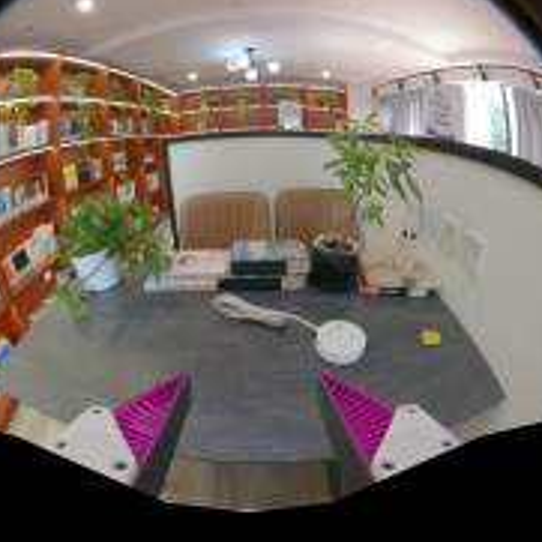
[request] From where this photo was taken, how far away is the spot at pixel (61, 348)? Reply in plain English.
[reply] From the look of it, the spot at pixel (61, 348) is 17.8 inches from the camera.
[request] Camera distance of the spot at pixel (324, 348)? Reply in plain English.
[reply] From where the picture was taken, the spot at pixel (324, 348) is about 18.6 inches away.
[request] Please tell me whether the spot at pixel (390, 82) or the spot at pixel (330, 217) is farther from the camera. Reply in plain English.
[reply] Comparing the spot at pixel (390, 82) with the spot at pixel (330, 217), the object at greater depth is the spot at pixel (390, 82).
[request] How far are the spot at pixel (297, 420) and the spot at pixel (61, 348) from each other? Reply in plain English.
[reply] Measured point to point, the spot at pixel (297, 420) and the spot at pixel (61, 348) are 21.7 inches apart.
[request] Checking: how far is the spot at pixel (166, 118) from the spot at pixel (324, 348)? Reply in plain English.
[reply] The 3D distance between the spot at pixel (166, 118) and the spot at pixel (324, 348) comes to 191.0 inches.
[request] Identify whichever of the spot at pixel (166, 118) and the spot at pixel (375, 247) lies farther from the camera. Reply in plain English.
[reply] Between the spot at pixel (166, 118) and the spot at pixel (375, 247), the greater distance from the camera belongs to the spot at pixel (166, 118).
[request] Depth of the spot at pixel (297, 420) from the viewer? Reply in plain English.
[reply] The photo places the spot at pixel (297, 420) at a depth of 14.3 inches.
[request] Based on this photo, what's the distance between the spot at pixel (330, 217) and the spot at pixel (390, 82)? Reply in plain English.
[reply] The Euclidean distance from the spot at pixel (330, 217) to the spot at pixel (390, 82) measures 150.7 inches.
